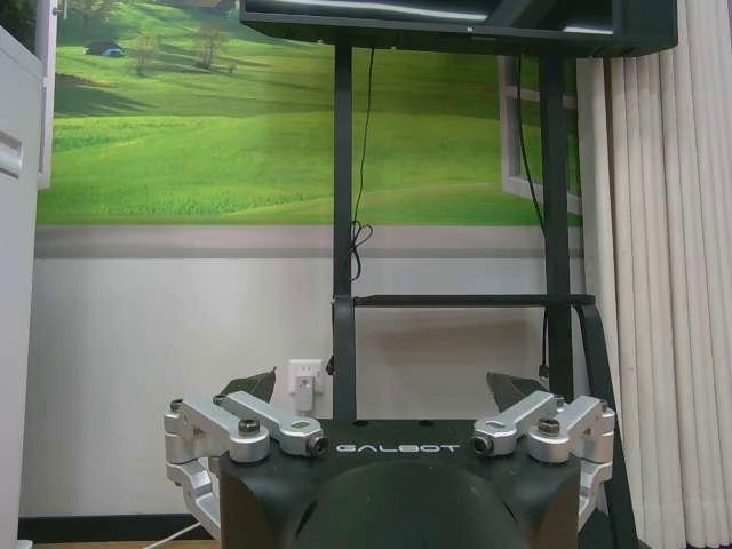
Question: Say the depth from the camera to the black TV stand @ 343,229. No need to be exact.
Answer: Roughly 100 cm.

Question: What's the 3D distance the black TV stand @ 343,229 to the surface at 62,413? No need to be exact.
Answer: My estimate is 81 cm.

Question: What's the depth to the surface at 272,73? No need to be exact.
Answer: The surface at 272,73 sits about 116 cm away.

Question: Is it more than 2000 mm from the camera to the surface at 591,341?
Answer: no

